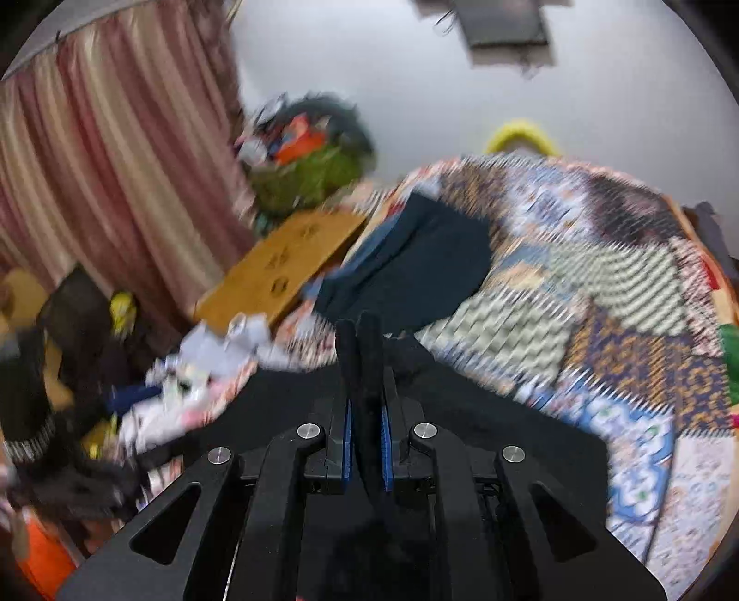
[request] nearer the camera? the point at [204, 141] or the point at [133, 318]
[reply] point at [133, 318]
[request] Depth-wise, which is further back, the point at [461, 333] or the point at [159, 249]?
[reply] point at [159, 249]
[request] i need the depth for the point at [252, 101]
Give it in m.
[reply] 1.58
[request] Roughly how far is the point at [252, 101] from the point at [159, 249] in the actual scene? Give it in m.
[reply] 1.26
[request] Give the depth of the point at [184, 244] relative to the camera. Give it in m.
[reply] 1.38
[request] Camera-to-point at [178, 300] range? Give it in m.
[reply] 1.39
